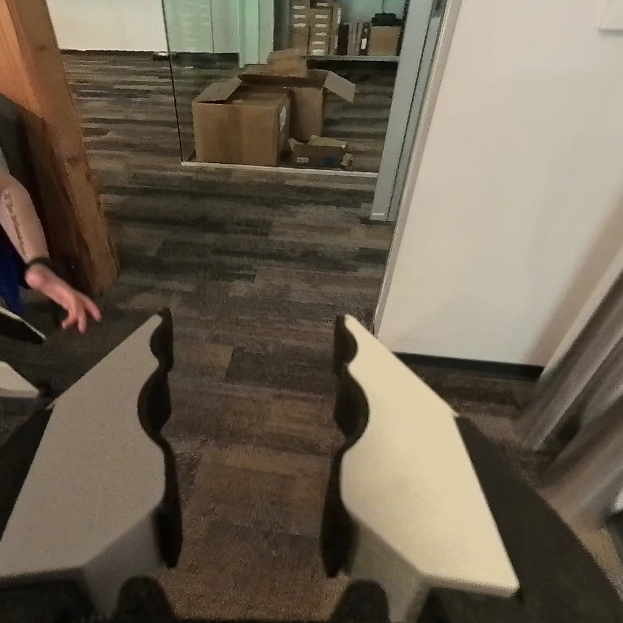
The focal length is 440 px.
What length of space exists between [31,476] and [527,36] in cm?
127.3

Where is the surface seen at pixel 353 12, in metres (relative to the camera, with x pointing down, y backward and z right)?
(-3.100, -5.085, 0.361)

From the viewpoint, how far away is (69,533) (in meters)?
0.059

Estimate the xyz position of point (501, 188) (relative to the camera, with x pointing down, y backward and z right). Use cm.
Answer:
(-30.7, -126.6, 47.8)

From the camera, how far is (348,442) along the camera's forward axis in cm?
10.8

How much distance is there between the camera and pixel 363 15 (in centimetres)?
508.6

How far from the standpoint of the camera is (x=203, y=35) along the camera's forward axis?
3072 mm

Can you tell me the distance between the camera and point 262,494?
3.987ft

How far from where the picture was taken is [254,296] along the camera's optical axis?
1.952m

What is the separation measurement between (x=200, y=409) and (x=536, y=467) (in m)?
1.073

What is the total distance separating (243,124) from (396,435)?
3.097m

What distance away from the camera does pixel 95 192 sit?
1.722 m

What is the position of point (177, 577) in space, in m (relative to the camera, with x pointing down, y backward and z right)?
(0.681, -1.009, -0.345)

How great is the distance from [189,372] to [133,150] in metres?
2.313

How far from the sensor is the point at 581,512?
3.906 ft

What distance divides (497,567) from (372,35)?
17.993 feet

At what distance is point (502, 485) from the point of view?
0.255 feet
